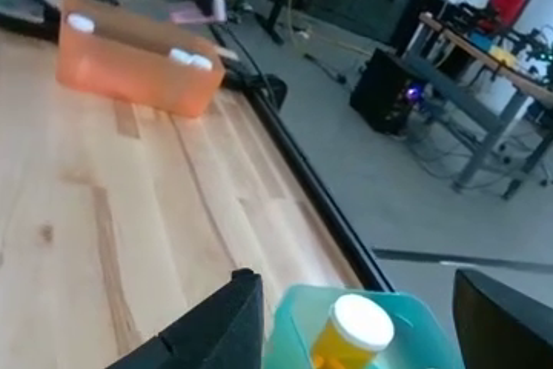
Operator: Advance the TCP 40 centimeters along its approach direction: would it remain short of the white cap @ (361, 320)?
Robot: no
